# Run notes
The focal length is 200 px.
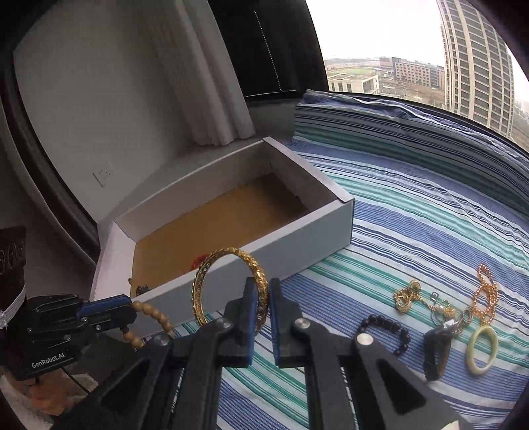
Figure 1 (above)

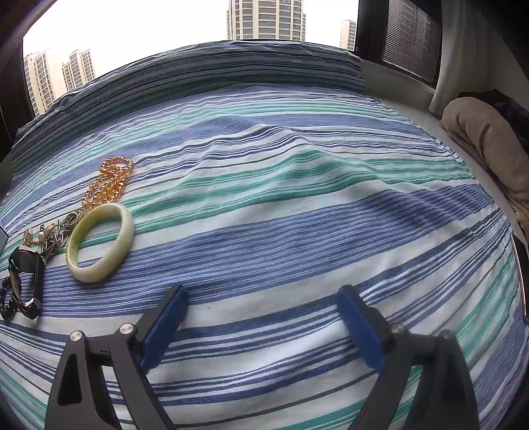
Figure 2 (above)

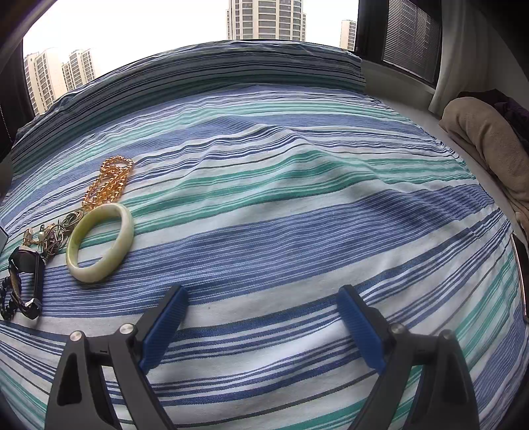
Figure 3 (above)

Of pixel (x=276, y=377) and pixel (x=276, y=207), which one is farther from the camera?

pixel (x=276, y=207)

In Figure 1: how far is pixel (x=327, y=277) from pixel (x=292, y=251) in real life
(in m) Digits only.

0.079

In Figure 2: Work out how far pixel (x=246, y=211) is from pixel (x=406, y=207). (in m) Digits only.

0.144

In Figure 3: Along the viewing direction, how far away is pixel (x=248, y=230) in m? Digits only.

0.144

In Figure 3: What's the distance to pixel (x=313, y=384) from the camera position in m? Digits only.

0.081

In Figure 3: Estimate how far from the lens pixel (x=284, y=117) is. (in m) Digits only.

0.271

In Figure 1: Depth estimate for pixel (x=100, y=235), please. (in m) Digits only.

0.660

